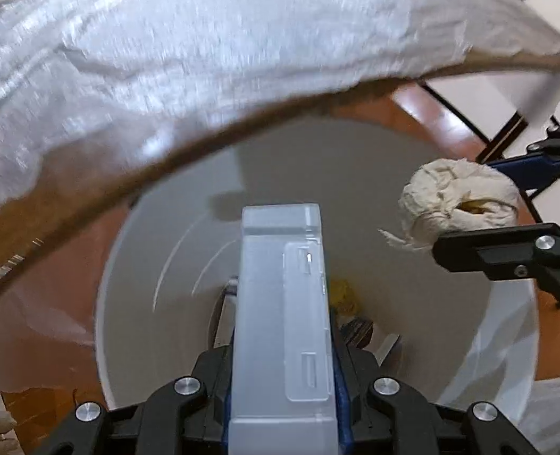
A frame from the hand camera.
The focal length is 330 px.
> Estimate depth: pixel x=404, y=373.
27.0cm from the camera.
> Which one is deeper in the image, pixel x=420, y=287 or pixel x=277, y=227?
Pixel x=420, y=287 is deeper.
> Pixel x=425, y=37 is further than pixel x=393, y=406 by how much?
Around 7.7cm deeper.
> If I drew a straight line from pixel x=277, y=227 to pixel x=393, y=406, how long would it be?
About 5.9cm apart.
> How far is pixel x=369, y=156 from where the picture was taken?
Somewhere near 22.7cm.
> distance camera pixel x=363, y=183
Pixel x=363, y=183 sits about 24.0cm away.
